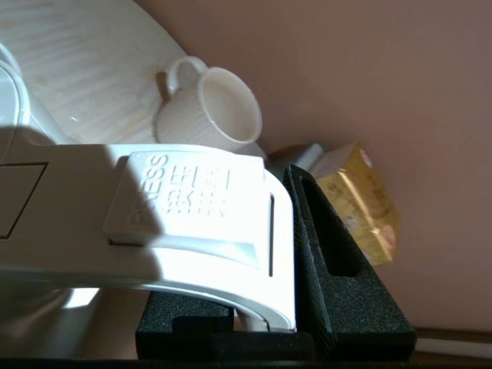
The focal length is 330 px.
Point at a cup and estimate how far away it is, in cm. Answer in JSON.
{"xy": [209, 117], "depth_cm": 33.8}
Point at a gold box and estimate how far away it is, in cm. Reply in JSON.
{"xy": [345, 176], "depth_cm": 39.0}
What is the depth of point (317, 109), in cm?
47.0
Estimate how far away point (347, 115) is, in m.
0.457
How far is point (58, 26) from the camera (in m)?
0.354
